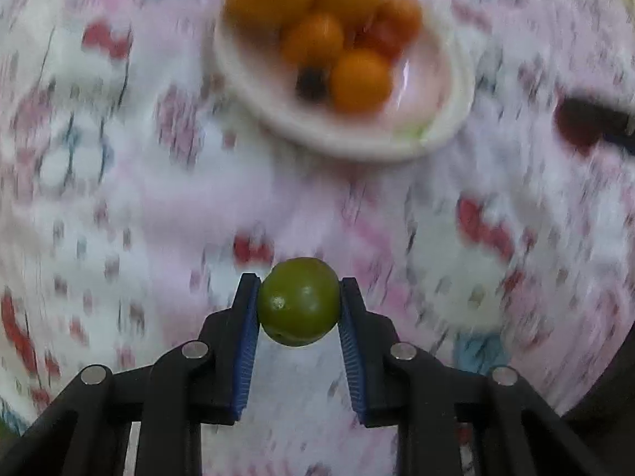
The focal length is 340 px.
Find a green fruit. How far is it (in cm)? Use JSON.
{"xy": [299, 300], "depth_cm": 10.7}
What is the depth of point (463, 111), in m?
0.220
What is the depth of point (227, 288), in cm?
18.3
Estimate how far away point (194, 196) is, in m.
0.194
